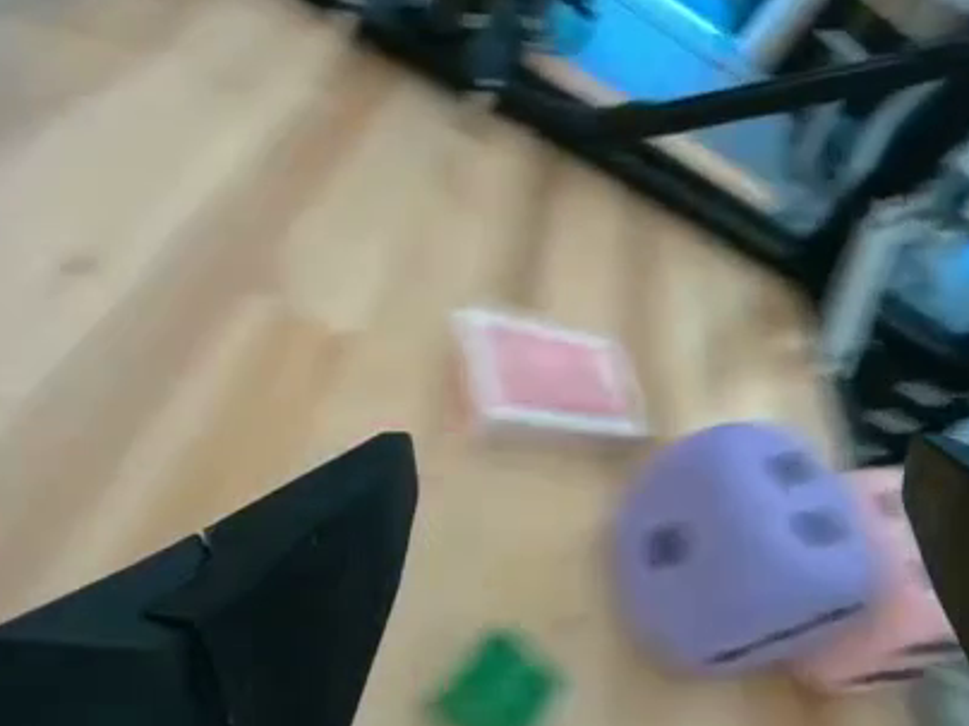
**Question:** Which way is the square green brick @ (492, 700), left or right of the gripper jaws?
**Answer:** left

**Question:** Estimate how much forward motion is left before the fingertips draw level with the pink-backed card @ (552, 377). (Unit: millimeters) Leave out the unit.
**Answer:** 250

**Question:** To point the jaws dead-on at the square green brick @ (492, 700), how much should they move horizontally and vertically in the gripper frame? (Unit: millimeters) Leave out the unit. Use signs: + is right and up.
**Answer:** -45, -138

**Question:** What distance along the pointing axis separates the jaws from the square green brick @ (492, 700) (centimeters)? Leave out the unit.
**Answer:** 9.6

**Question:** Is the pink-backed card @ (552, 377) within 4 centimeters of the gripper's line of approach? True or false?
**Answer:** false

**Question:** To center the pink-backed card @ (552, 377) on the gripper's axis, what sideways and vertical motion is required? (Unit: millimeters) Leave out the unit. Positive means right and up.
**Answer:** -35, -91

